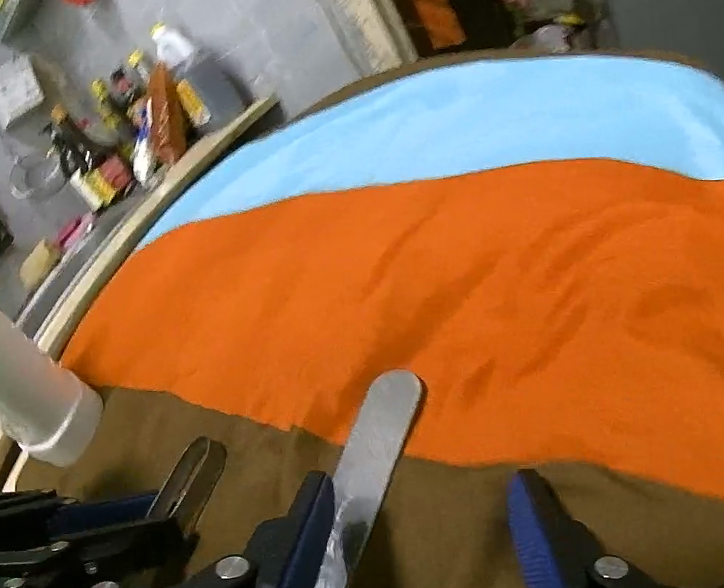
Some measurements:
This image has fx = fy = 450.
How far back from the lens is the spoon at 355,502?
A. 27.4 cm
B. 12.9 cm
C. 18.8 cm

B

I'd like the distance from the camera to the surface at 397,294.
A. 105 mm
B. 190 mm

B

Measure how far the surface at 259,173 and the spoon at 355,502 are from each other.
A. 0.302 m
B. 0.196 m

A

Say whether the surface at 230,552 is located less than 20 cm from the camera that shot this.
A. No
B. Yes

B

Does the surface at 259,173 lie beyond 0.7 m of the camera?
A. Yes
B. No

B

